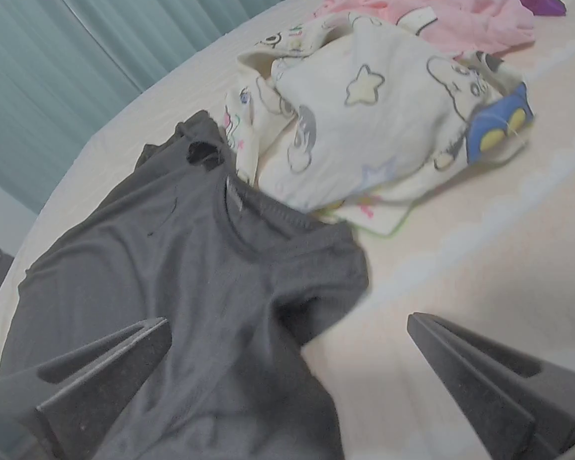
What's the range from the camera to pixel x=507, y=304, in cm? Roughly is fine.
9 cm

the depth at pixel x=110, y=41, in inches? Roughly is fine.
40 in

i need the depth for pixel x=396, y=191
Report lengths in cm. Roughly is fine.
13 cm

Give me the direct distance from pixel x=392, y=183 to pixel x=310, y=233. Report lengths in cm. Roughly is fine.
5 cm

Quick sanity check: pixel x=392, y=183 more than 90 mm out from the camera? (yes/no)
Yes

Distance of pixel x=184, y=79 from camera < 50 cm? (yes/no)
No

